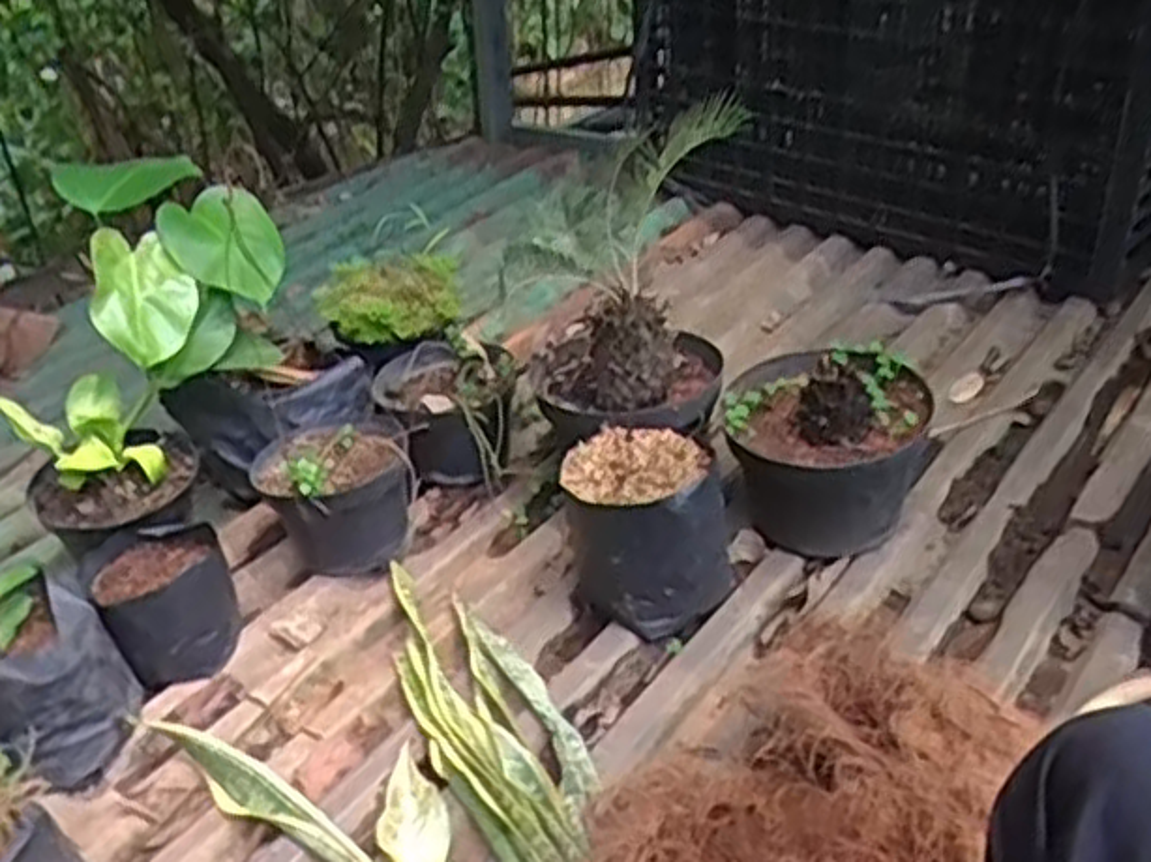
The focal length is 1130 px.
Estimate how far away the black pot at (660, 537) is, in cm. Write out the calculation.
Endpoints: (646, 427), (646, 640)
True size ≈ 22.0 cm
Apparent size = 640 − 427 = 213 px
Depth = focal length × true size ÷ apparent size = 1130 × 22.0 ÷ 213 = 116.7 cm
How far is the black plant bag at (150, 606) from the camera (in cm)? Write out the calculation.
Endpoints: (140, 528), (185, 682)
True size ≈ 16.5 cm
Apparent size = √((185 − 140)² + (682 − 528)²) = 160 px
Depth = focal length × true size ÷ apparent size = 1130 × 16.5 ÷ 160 = 116.5 cm
